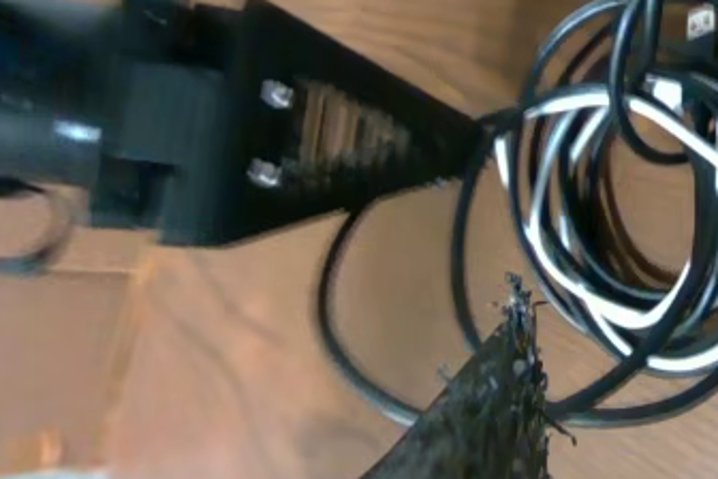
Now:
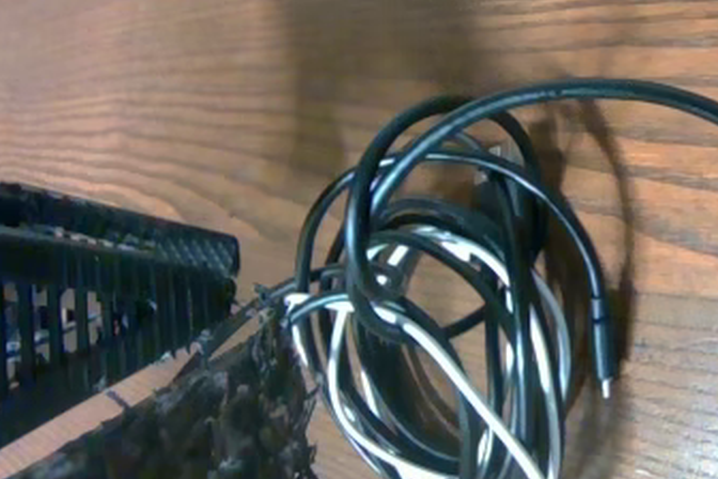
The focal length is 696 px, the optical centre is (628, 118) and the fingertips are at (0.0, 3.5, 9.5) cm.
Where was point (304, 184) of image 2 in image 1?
[514, 55]
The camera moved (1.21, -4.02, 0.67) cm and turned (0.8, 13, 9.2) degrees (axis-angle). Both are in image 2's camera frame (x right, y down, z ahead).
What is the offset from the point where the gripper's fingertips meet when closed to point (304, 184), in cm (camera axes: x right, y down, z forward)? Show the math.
Match in image 1: (514, 55)
Lens distortion: small
Without the rotation = (514, 55) rotated by (-0.8, -13, -9.2) degrees = (335, 94)
Parallax in y = 94 - 184 = -90 px
Pixels from centre = 94 - 118 = -24 px
Depth = (focal length * move down - pixels from centre * move ahead) / parallax = (696 * (-4.02) - (-24) * 0.67) / (-90) = (-2797.92 - (-16.08)) / (-90) = -2781.84 / (-90) = 30.9 cm
Right of the camera = (x - centre x) * depth / focal length = (304 - 628) * 30.9 / 696 = -14.4 cm
Down from the camera = (y - centre y) * depth / focal length = (184 - 118) * 30.9 / 696 = 2.9 cm
Offset = (right, down, depth) - fingertips = (-14.4, 2.9, 30.9) - (0.0, 3.5, 9.5) = (-14.4, -0.6, 21.4) cm
Between the fingers? no
